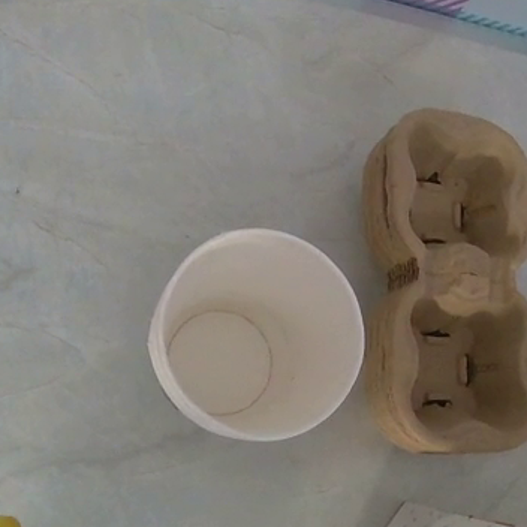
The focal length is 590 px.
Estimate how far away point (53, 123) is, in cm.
37.1
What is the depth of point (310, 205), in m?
0.422
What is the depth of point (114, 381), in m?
0.355
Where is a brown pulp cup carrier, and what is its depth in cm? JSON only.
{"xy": [454, 339], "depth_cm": 39.5}
